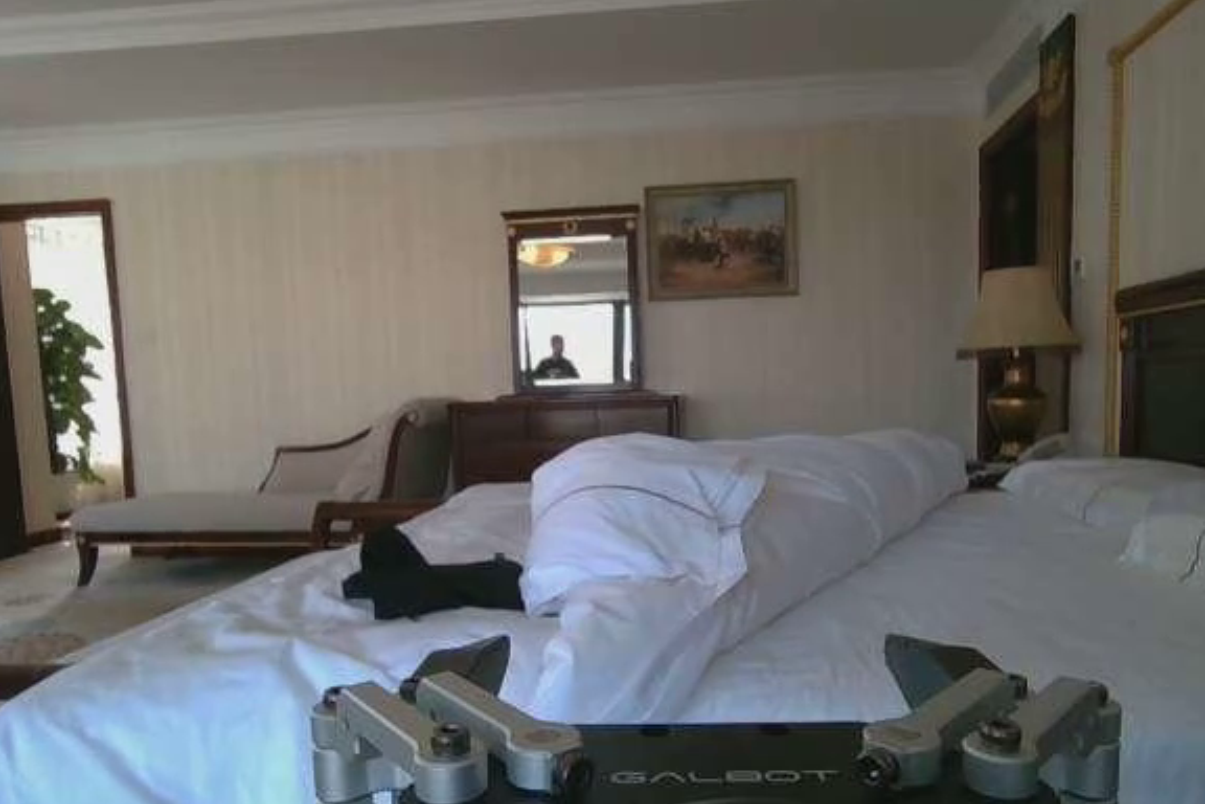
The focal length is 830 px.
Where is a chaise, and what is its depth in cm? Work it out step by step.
Position in the image: (396, 457)
Endpoints: (79, 566), (449, 445)
Size in pixels = √((449 - 79)² + (566 - 445)²) = 389 px
Physical size ≈ 194.6 cm
Depth = focal length · physical size / size in pixels = 830 · 194.6 / 389 = 415.2 cm
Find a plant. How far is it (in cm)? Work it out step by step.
Position in the image: (61, 342)
Endpoints: (66, 301), (82, 479)
Size in pixels = √((82 - 66)² + (479 - 301)²) = 179 px
Physical size ≈ 112.8 cm
Depth = focal length · physical size / size in pixels = 830 · 112.8 / 179 = 523.0 cm
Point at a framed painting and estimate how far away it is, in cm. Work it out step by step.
Position in the image: (718, 237)
Endpoints: (648, 243), (794, 237)
Size in pixels = √((794 - 648)² + (243 - 237)²) = 146 px
Physical size ≈ 78.1 cm
Depth = focal length · physical size / size in pixels = 830 · 78.1 / 146 = 444.0 cm
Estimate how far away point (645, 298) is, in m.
4.48
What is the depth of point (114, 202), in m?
4.68
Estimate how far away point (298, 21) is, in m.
3.50
